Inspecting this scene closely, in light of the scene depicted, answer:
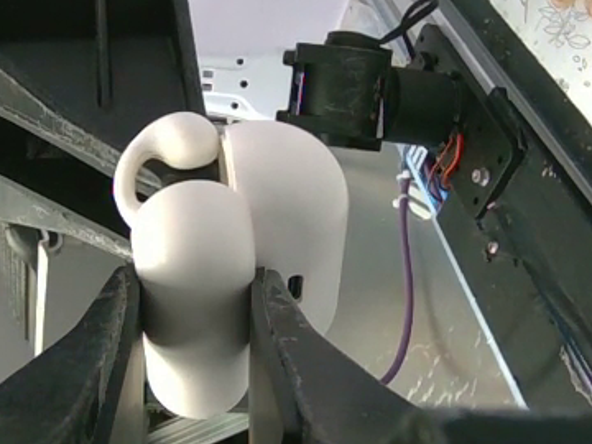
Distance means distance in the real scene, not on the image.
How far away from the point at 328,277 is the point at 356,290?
612mm

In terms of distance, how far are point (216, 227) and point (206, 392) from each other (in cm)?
4.1

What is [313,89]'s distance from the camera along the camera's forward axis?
21.45 inches

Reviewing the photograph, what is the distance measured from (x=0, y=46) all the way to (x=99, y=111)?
43 mm

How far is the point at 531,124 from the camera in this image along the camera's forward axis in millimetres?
522

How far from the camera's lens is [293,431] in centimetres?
7.4

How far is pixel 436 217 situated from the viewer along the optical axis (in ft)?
2.06

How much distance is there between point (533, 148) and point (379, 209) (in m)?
0.23

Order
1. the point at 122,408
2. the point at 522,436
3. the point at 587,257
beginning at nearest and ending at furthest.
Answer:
the point at 522,436
the point at 122,408
the point at 587,257

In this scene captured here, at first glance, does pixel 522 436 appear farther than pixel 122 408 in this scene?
No

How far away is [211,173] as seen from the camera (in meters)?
0.15

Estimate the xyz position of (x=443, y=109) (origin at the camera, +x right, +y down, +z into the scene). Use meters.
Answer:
(0.116, -0.091, 0.589)

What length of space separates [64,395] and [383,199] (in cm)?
65.9

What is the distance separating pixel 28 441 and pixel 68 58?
0.495 feet

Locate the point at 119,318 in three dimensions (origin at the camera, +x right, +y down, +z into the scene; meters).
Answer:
(-0.027, 0.014, 0.106)

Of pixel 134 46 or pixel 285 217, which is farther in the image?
pixel 134 46

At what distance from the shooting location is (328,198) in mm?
152

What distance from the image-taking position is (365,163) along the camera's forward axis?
779 mm

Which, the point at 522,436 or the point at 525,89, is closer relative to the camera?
the point at 522,436

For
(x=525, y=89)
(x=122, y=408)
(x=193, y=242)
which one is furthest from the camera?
(x=525, y=89)

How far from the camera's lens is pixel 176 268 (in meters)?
0.13

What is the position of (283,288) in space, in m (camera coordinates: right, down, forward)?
(-0.003, 0.011, 0.122)

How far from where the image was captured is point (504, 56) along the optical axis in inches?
22.35
